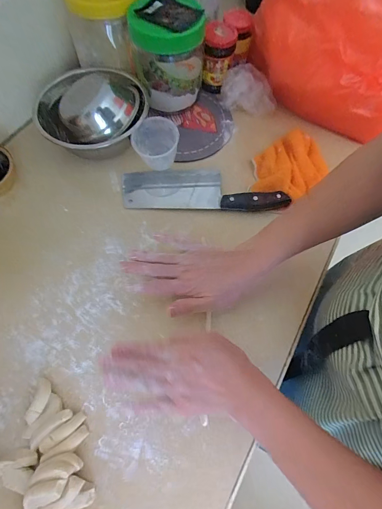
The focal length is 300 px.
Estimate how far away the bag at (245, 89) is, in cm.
56.8
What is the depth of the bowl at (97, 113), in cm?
51.8
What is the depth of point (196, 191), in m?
0.48
